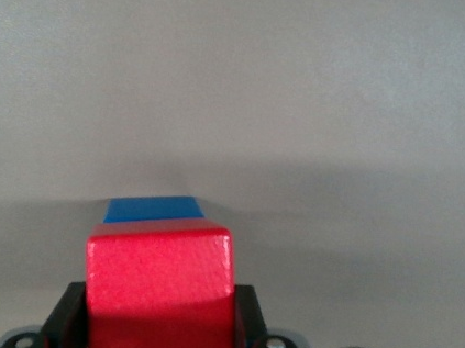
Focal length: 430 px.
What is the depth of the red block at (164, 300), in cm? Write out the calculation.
Real size ~ 4.9 cm
Edges: (87, 303), (232, 299)
Size in pixels = sqrt((232 - 87)**2 + (303 - 299)**2) = 145 px
Distance = focal length * real size / size in pixels = 430 * 4.9 / 145 = 14.5 cm
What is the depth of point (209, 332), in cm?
14.4
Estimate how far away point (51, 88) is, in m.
0.237
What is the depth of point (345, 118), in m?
0.257
